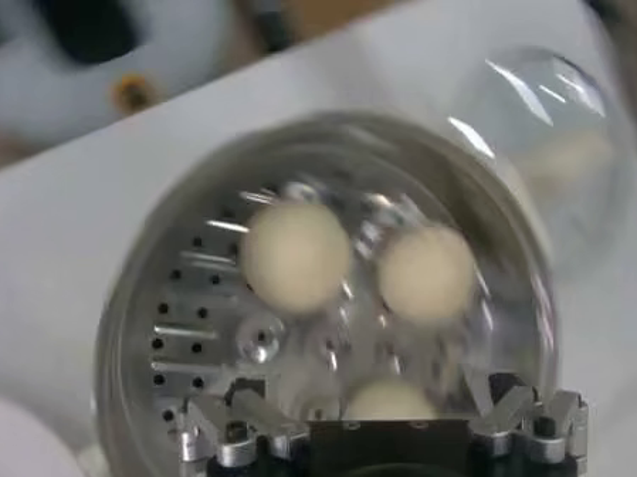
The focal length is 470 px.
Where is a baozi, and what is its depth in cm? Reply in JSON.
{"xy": [297, 253], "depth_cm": 29.2}
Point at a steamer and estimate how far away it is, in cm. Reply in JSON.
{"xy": [128, 307], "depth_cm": 28.0}
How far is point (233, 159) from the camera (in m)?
0.26
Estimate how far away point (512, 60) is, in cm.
57.3
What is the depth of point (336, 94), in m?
0.49
